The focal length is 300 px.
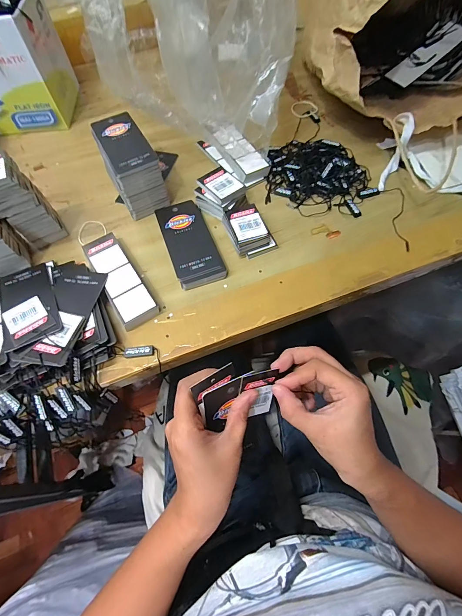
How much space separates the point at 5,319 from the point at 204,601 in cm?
29.8

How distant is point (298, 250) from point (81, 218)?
27.6cm

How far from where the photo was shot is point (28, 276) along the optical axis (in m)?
0.33

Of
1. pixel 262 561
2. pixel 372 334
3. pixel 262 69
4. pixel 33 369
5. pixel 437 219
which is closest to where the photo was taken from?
pixel 262 561

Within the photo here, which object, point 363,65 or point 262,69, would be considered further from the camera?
point 363,65

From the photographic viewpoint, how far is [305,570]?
0.768 feet

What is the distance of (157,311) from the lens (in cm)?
31.9

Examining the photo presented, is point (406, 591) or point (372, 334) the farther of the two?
point (372, 334)

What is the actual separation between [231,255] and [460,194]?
30.1 centimetres

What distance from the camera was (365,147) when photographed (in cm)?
42.8

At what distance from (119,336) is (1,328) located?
0.352 ft

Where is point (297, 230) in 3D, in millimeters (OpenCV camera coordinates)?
(80, -93, 364)

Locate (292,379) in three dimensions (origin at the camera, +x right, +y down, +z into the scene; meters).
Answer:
(0.051, 0.060, 0.255)

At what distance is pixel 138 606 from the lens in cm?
22.5

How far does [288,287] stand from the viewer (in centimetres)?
32.9

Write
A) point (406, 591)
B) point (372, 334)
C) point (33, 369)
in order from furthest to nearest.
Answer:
1. point (372, 334)
2. point (33, 369)
3. point (406, 591)

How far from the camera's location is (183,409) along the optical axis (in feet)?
0.73

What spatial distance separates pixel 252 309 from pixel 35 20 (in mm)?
485

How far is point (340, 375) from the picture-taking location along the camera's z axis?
242mm

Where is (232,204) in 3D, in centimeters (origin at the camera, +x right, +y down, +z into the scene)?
(0.1, -12.3, 36.3)

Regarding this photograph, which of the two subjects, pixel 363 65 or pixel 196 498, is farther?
pixel 363 65

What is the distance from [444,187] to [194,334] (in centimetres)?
36.3

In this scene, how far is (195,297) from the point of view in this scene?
1.077 feet
